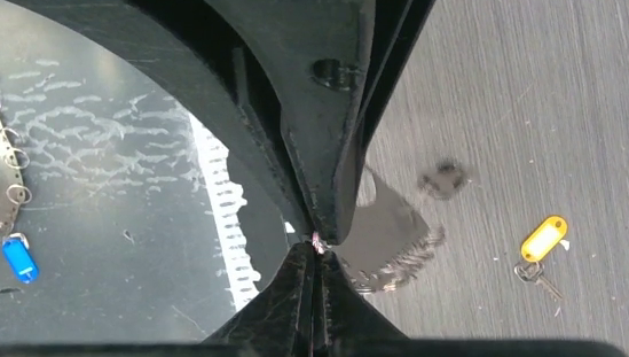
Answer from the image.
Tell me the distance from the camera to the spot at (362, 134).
14.0 centimetres
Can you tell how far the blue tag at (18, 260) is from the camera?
51.9 centimetres
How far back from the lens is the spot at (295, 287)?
10.3 centimetres
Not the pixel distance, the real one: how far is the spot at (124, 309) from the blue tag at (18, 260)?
12.2 centimetres
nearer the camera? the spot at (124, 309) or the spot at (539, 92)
The spot at (539, 92)
